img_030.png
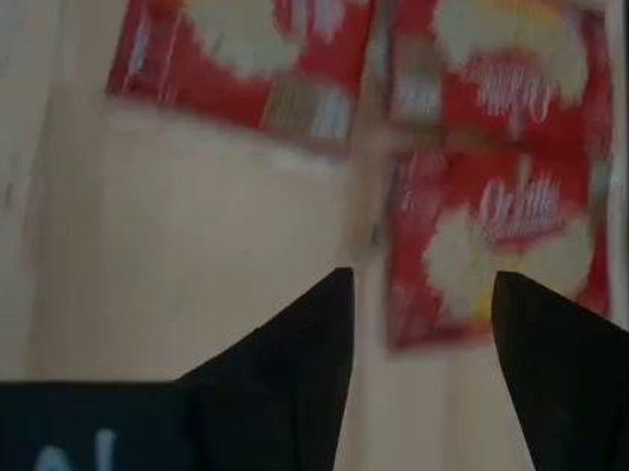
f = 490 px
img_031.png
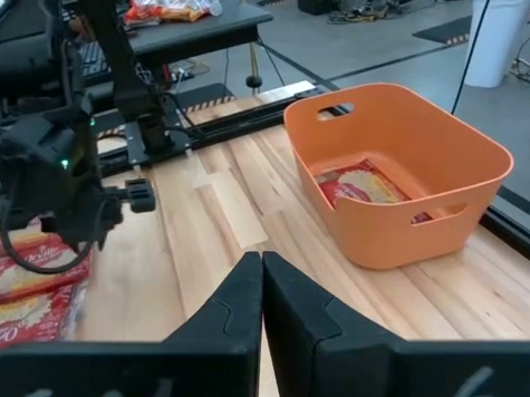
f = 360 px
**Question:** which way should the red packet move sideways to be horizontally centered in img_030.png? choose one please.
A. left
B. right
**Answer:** A.

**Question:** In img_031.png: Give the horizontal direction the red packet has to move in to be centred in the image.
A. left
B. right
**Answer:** B.

